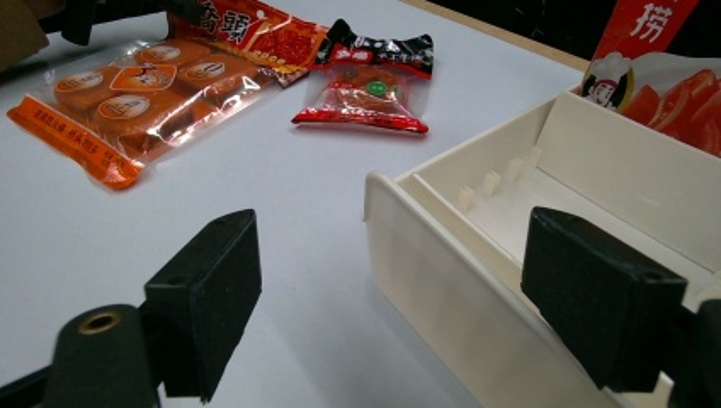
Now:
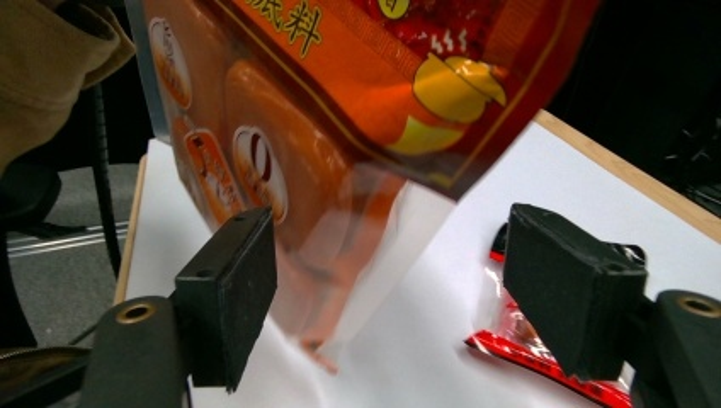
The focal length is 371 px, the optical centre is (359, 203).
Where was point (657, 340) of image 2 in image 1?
on the gripper
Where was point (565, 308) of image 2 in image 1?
on the gripper
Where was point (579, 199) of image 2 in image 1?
[391, 26]
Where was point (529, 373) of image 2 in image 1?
[346, 129]
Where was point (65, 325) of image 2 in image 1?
out of view
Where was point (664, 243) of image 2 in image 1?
[453, 40]
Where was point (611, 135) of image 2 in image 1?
hidden
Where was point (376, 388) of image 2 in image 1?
[223, 164]
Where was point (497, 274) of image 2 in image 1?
[322, 82]
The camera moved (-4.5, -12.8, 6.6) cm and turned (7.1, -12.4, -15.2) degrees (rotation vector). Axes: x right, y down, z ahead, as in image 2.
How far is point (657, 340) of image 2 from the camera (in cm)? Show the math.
In image 1: it moves with the camera, so can't triangulate
Depth: about 6.2 cm
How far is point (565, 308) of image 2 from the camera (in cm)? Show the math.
In image 1: it moves with the camera, so can't triangulate
Depth: about 7.9 cm
